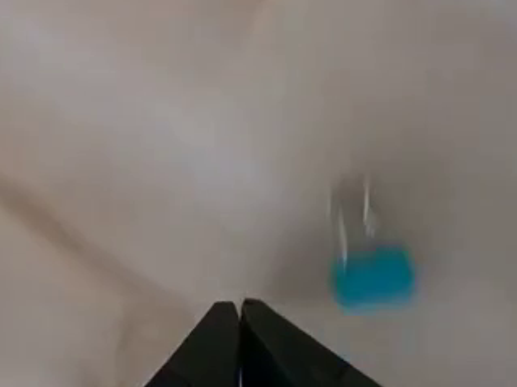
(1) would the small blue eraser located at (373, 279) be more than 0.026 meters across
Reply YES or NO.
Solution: NO
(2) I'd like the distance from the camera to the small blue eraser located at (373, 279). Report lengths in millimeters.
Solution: approx. 112 millimeters
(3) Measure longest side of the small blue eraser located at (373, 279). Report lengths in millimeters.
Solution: approx. 17 millimeters
